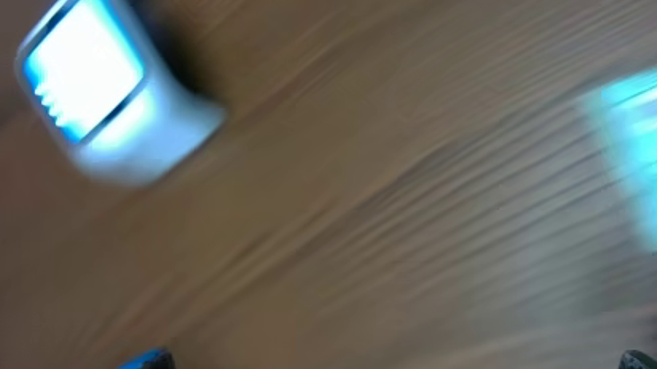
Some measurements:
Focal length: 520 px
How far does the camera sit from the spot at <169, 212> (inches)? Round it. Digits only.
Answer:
18
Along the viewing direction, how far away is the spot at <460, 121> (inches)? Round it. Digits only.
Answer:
12
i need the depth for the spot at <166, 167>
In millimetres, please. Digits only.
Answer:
456
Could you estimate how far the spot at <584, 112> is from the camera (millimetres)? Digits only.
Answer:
269
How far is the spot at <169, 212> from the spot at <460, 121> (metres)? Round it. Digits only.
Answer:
0.27
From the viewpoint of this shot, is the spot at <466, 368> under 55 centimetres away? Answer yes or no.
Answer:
yes
